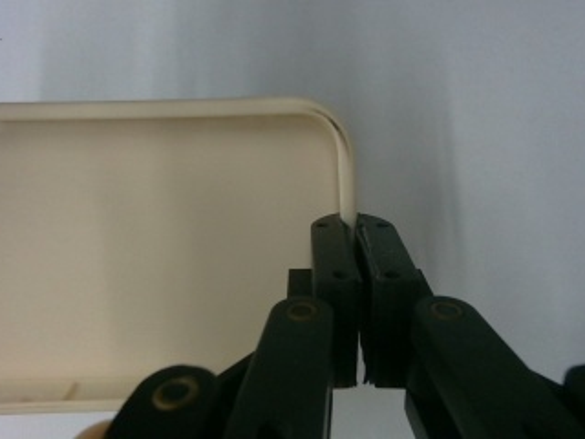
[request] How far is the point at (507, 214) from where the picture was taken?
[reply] 0.132 metres.
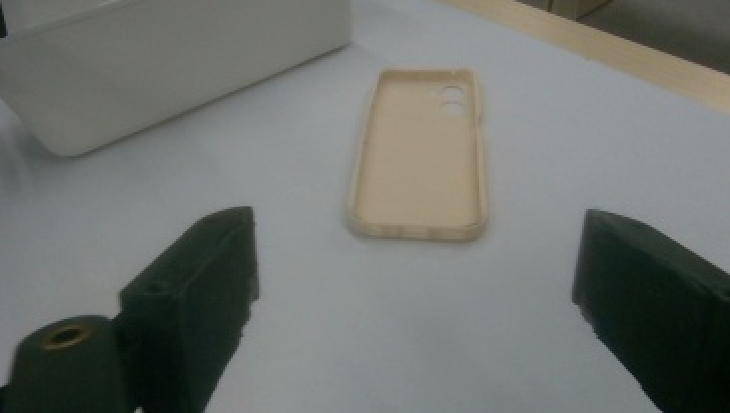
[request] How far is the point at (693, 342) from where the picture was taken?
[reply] 0.065 metres.
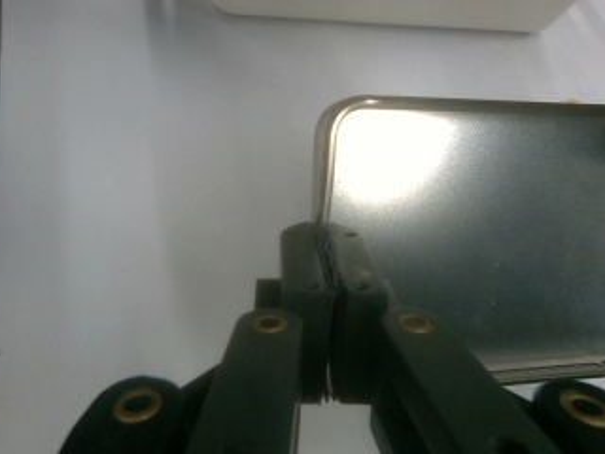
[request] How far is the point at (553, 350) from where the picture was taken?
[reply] 0.153 metres.
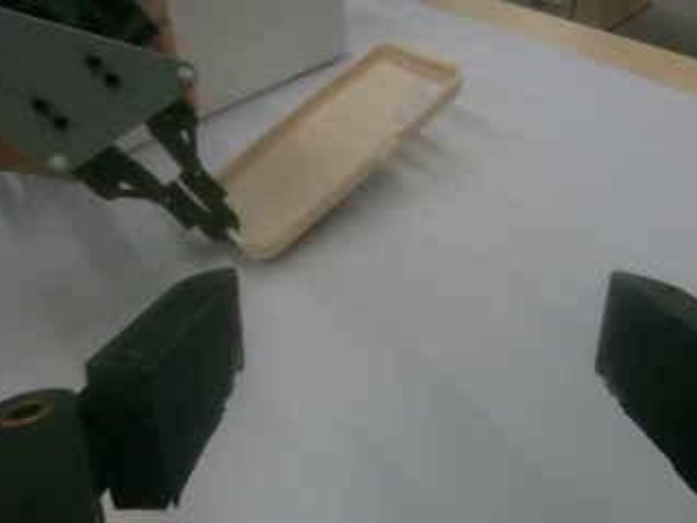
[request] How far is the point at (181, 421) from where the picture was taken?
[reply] 0.073 metres.
